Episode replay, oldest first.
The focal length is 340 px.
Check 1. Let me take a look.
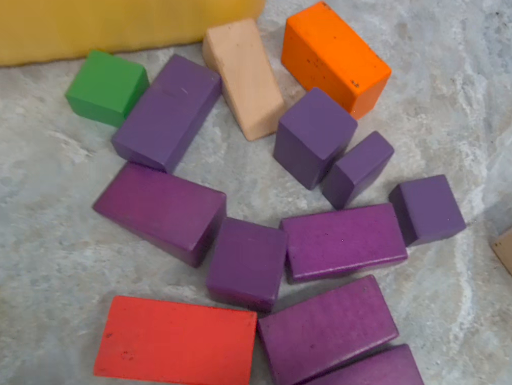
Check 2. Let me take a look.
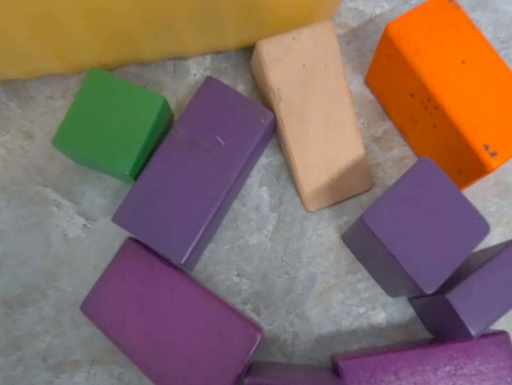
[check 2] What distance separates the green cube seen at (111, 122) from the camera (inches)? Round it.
approx. 5 inches
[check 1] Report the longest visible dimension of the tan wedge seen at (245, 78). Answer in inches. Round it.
approx. 3 inches
